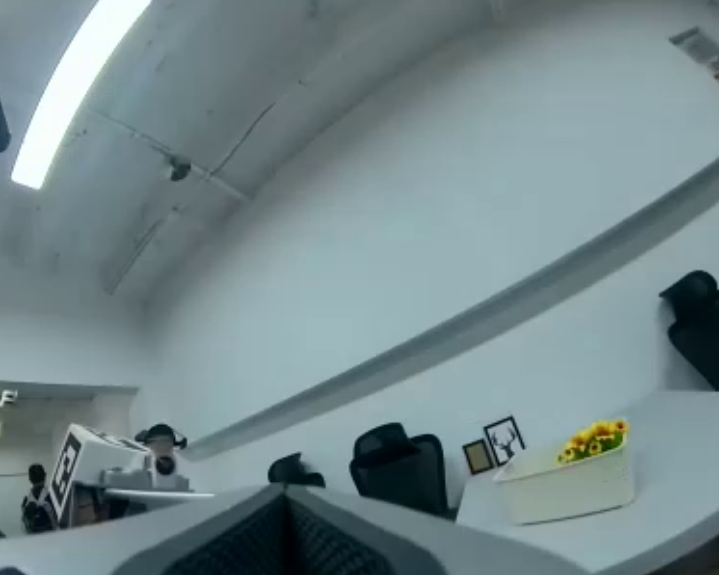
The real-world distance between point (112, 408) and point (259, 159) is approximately two hundred seventy-five centimetres.
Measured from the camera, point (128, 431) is one hundred ninety-six centimetres away.
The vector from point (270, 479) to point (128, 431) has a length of one hundred seventy-two centimetres.
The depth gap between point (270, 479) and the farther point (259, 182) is sixty-two centimetres.
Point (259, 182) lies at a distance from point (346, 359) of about one hundred forty-seven centimetres.
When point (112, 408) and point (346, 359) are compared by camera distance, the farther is point (112, 408).
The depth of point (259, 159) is one hundred ninety-four centimetres.
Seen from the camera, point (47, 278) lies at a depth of one hundred sixty-nine centimetres.
